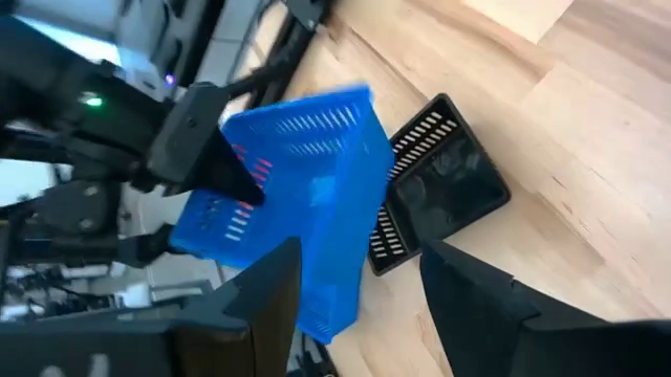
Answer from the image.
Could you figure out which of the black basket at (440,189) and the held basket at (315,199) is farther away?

The black basket.

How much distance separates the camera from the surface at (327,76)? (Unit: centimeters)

Approximately 51.2 centimeters.

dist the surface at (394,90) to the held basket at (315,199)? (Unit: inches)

Approximately 7.6 inches.

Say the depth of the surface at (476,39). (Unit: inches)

Approximately 13.3 inches.

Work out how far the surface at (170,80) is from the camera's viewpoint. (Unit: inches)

Approximately 35.5 inches.

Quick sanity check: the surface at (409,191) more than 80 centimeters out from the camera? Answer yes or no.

No.

